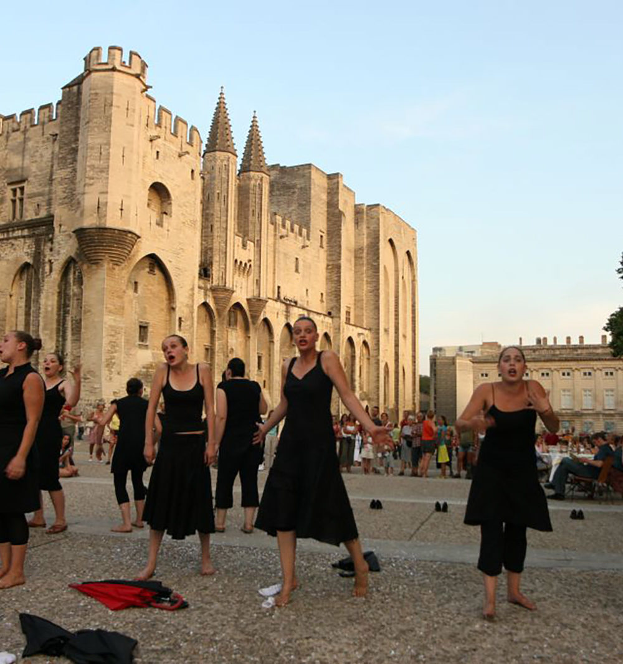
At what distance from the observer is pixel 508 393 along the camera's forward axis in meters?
4.73

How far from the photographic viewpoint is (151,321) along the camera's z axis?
1228 inches

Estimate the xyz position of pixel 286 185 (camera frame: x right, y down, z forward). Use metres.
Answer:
(-1.79, -10.66, 50.28)

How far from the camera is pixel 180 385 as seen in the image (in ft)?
18.0

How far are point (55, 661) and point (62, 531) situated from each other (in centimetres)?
369

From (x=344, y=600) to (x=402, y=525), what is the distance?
3.45 meters

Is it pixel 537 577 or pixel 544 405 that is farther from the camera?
pixel 537 577

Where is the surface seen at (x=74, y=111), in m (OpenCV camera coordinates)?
(-10.52, -9.80, 30.73)

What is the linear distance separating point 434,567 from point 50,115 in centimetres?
3176

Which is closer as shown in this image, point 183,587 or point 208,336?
point 183,587

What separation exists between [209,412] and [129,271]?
25354 millimetres

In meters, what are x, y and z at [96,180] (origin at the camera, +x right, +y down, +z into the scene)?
(-8.90, -6.29, 28.70)

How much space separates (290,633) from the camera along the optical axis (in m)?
4.01

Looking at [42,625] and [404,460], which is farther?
[404,460]

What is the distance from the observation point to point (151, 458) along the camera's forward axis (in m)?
5.54

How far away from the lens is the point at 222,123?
3653 centimetres

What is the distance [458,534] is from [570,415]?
216ft

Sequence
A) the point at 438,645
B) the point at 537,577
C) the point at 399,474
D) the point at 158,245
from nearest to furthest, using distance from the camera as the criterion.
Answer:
1. the point at 438,645
2. the point at 537,577
3. the point at 399,474
4. the point at 158,245

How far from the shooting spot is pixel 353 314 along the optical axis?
54656 millimetres

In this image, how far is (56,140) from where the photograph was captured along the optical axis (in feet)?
103

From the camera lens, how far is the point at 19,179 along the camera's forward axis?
3256cm

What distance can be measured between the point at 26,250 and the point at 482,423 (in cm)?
3018

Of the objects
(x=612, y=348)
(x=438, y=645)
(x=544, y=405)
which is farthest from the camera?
(x=612, y=348)
